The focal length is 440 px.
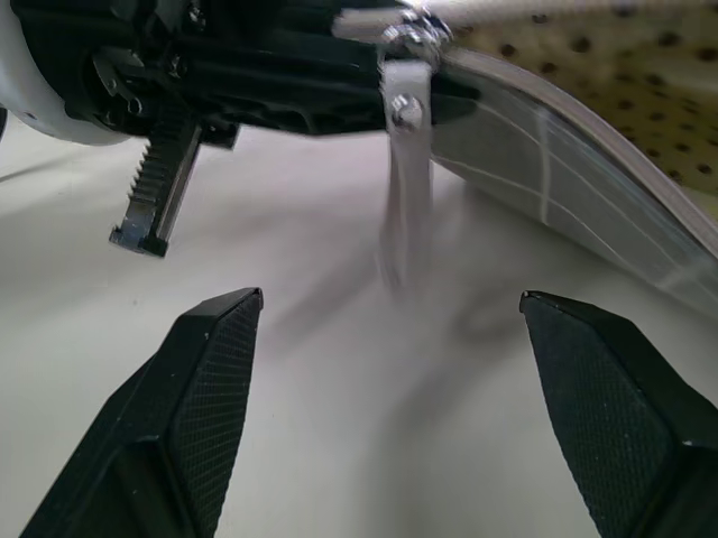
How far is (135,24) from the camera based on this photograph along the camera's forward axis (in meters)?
0.091

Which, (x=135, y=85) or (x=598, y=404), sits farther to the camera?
(x=135, y=85)

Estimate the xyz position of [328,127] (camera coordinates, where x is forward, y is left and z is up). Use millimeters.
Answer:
(104, 6, 33)

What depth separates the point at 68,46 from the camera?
9.9 centimetres

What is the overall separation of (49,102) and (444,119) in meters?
0.100

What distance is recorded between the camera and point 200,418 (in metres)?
0.065

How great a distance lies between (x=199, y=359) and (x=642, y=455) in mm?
64

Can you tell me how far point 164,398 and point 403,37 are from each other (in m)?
0.077

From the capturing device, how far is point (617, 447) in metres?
0.064

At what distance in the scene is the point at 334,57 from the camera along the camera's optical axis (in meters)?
0.091

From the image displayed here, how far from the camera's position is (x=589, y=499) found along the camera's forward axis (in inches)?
2.79

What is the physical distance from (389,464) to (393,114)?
0.089 meters

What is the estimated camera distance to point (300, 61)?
3.68 inches

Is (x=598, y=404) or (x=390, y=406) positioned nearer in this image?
(x=598, y=404)

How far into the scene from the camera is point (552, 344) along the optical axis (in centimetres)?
8.7

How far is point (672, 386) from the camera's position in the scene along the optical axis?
63 millimetres

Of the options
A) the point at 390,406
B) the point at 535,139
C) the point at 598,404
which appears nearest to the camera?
the point at 598,404

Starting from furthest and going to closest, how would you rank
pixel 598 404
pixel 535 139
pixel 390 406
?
pixel 390 406, pixel 535 139, pixel 598 404

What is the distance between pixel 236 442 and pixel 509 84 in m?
0.088

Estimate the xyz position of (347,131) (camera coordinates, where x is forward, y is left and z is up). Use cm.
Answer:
(10.4, 0.2, 3.2)

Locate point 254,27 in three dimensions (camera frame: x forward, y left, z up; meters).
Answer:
(0.099, 0.023, 0.054)

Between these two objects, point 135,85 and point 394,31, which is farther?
point 135,85
